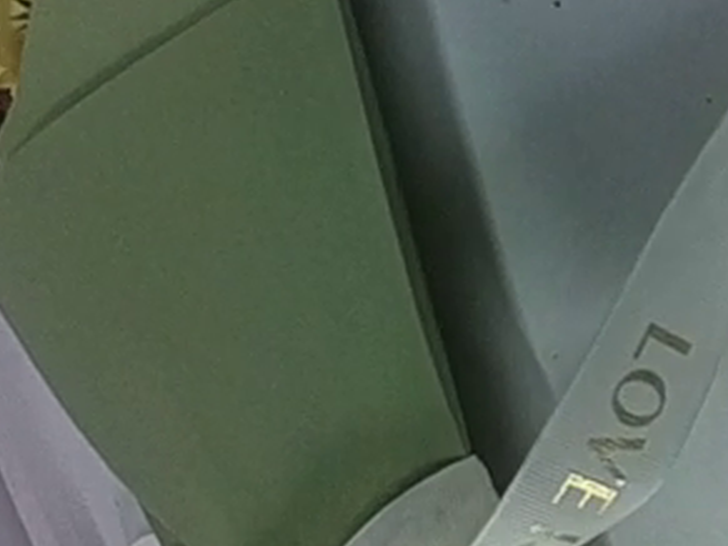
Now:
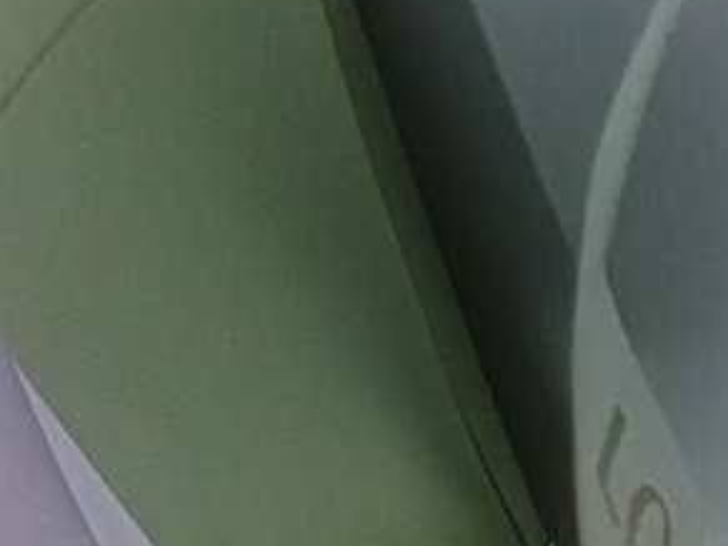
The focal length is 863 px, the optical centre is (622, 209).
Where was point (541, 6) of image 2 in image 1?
[501, 87]
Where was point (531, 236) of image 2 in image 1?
[478, 245]
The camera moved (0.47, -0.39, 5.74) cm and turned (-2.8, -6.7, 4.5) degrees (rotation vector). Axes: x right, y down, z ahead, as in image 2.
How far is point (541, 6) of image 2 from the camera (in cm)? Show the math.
In image 1: (501, 87)
Lens distortion: small
With the camera's turn undone = (501, 87) rotated by (2.8, 6.7, -4.5) degrees = (591, 51)
Shift in x = 591 − 541 = 50 px
Pixels from centre = 591 − 622 = -31 px
Depth = (focal length × move right − pixels from centre × move ahead) / shift = (863 × 0.47 − (-31) × 5.74) / 50 = (405.61 − (-177.94)) / 50 = 583.55 / 50 = 11.7 cm
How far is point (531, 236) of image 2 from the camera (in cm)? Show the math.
In image 1: (478, 245)
Lens distortion: small
With the camera's turn undone = (478, 245) rotated by (2.8, 6.7, -4.5) degrees = (582, 210)
Shift in x = 582 − 531 = 51 px
Pixels from centre = 582 − 622 = -40 px
Depth = (focal length × move right − pixels from centre × move ahead) / shift = (863 × 0.47 − (-40) × 5.74) / 51 = (405.61 − (-229.6)) / 51 = 635.21 / 51 = 12.5 cm
